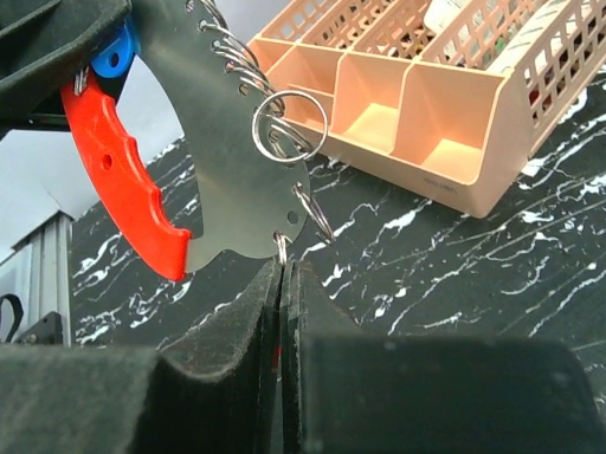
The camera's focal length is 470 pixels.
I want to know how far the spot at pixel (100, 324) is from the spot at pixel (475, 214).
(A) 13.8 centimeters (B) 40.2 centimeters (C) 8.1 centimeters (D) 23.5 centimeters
B
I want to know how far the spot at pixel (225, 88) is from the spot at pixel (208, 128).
1.5 centimeters.
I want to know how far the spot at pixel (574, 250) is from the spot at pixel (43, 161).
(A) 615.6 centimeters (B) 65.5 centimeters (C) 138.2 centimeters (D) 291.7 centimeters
B
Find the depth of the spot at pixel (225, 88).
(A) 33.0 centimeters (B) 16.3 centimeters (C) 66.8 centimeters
B
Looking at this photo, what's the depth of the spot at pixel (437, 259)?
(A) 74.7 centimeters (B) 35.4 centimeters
B
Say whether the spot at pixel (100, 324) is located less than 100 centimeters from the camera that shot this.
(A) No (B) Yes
B
